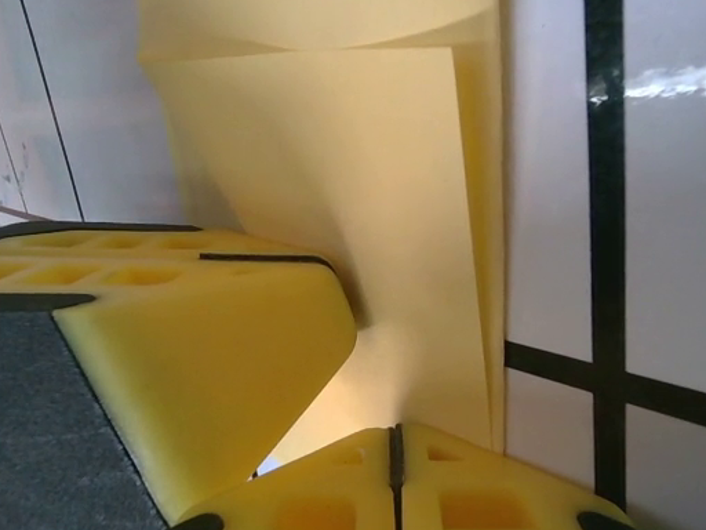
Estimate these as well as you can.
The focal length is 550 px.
How much farther the point at <54, 144> is than the point at <368, 167> from the camera: 13.0 centimeters.
Measured from the camera, the point at <40, 236> is 10.7 centimeters away.
The point at <25, 389> sits 6.8 centimeters from the camera.
The camera's distance to the point at <170, 302> comes out to 7.1 centimeters.
The point at <150, 481> sits 7.0 centimeters from the camera.
In camera coordinates, the point at <321, 344> has a depth of 8.6 centimeters.
